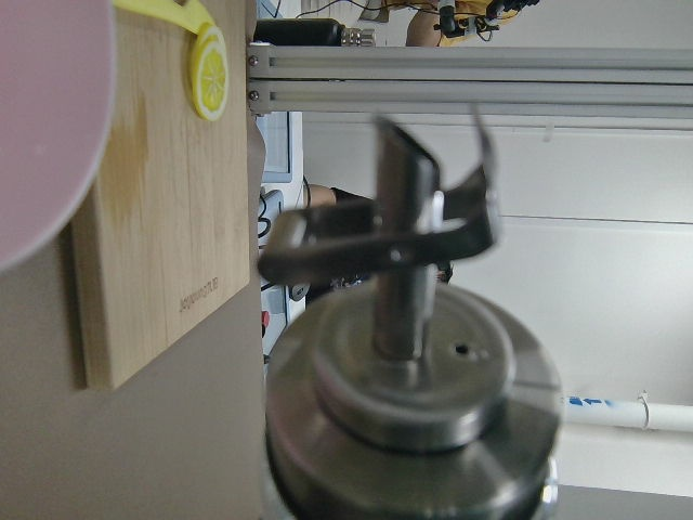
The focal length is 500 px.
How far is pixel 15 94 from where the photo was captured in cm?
9.1

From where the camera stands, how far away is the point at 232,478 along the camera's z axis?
54.6cm

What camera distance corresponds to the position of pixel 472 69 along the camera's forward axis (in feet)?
1.595

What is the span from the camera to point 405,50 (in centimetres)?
48.6

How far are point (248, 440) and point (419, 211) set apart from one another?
54.0cm

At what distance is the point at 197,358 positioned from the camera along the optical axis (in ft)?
1.440

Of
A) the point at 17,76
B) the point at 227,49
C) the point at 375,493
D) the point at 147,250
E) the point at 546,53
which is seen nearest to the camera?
the point at 17,76

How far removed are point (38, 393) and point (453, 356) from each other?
21.7 centimetres

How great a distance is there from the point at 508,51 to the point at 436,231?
1.395 feet

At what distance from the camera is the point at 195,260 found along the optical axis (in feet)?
1.260

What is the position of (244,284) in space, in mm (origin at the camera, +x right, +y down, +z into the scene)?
(-103, 26, 498)

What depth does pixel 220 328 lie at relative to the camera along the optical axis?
1.596 feet

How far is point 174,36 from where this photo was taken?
0.332m

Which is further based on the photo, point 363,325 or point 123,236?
point 123,236

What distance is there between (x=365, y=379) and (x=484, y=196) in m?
0.059

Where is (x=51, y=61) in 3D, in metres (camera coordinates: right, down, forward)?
(-0.054, -0.036, 0.091)

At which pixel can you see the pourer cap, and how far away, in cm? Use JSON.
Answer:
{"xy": [418, 368], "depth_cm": 13.9}

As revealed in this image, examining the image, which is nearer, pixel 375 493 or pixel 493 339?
pixel 375 493
